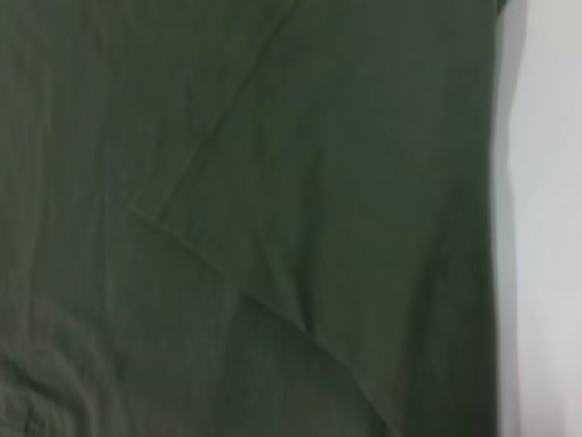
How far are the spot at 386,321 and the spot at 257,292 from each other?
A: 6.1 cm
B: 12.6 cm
A
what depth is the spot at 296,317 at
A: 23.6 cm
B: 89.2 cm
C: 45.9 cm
A
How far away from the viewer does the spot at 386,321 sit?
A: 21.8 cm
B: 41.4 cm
A
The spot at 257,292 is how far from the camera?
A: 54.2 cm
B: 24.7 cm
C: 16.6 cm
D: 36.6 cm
B
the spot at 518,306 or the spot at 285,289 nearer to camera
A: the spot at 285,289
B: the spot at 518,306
B
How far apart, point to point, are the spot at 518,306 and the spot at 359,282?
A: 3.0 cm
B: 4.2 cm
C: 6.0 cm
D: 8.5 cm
C
